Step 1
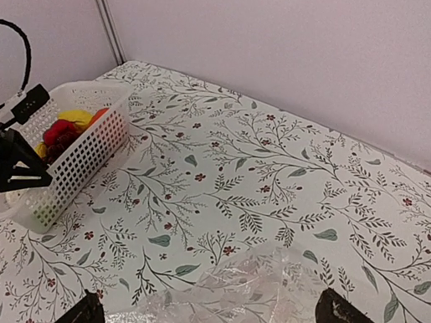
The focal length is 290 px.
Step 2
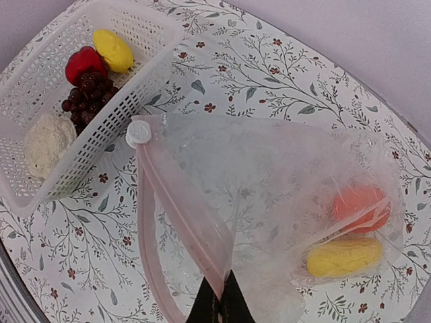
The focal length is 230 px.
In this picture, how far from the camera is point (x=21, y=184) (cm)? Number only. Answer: 25.5
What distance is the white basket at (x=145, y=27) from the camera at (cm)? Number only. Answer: 31.4
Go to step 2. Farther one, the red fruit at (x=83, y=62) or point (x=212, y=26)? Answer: point (x=212, y=26)
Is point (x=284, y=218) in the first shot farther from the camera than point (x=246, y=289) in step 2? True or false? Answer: True.
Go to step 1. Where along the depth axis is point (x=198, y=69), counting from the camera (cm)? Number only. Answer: 70.3
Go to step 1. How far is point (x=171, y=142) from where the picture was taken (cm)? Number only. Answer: 53.6
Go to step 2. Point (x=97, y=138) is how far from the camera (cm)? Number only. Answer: 28.5
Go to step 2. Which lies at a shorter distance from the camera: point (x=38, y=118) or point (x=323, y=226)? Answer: point (x=323, y=226)
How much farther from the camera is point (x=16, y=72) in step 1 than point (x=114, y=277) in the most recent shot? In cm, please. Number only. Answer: 41.2
